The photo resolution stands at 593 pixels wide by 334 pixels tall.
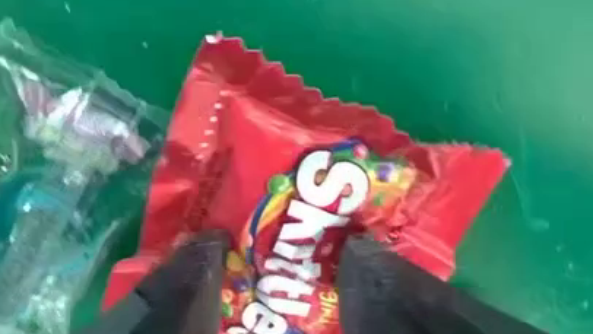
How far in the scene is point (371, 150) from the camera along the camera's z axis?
0.300 ft

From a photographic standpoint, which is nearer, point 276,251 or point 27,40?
point 27,40

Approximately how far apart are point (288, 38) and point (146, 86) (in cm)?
2.4

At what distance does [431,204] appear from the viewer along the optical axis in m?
0.10

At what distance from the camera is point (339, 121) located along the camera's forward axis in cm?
8.8

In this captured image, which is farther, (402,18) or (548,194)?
(548,194)

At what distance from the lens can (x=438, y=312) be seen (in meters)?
0.07

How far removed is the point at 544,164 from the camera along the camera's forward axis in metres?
0.10

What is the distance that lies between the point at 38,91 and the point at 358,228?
0.06 metres

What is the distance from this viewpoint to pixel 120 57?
0.239 ft

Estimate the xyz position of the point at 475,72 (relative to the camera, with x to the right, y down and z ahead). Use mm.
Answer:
(31, -16, 86)

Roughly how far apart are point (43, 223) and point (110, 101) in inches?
0.99

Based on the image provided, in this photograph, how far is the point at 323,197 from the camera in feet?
0.30

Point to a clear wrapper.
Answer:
(25,206)

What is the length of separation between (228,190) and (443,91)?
0.04 metres

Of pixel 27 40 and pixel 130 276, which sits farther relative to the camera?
pixel 130 276

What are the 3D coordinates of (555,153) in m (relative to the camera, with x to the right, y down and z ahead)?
(0.049, -0.002, 0.097)

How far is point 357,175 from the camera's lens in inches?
3.62
